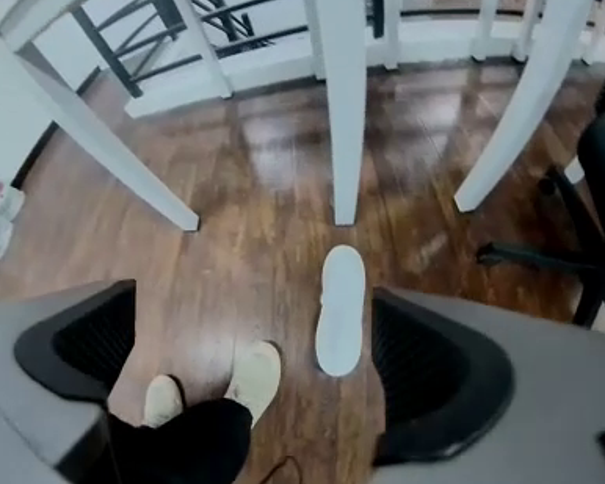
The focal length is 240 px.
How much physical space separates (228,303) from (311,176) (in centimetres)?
49.6

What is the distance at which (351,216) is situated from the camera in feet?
2.22

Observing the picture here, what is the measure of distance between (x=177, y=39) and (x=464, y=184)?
7.401 feet

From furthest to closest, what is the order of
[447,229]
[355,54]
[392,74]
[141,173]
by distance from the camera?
[392,74] > [447,229] > [141,173] > [355,54]

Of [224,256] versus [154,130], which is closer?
[224,256]

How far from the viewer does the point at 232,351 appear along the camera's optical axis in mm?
650

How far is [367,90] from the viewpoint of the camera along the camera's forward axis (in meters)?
0.91

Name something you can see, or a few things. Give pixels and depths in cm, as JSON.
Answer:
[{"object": "white table leg", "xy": [342, 63], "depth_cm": 24.8}]

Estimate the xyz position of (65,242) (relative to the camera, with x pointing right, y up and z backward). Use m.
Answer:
(-1.167, -0.088, -0.854)

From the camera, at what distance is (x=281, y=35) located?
840 millimetres

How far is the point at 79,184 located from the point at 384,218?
62.89 inches

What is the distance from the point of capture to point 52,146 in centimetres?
125.7

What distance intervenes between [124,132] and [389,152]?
150.2 centimetres

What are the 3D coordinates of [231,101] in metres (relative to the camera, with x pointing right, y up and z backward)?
(-0.357, 0.719, -1.027)

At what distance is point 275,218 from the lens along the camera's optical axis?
77.4 centimetres

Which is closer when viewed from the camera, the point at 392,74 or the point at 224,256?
the point at 224,256

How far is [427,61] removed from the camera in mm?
929

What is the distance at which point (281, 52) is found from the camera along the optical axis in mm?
962
